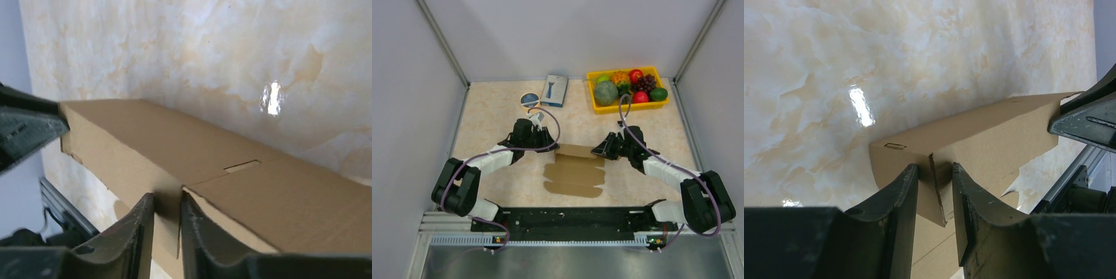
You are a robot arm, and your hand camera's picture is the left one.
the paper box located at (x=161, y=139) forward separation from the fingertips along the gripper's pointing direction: 43 mm
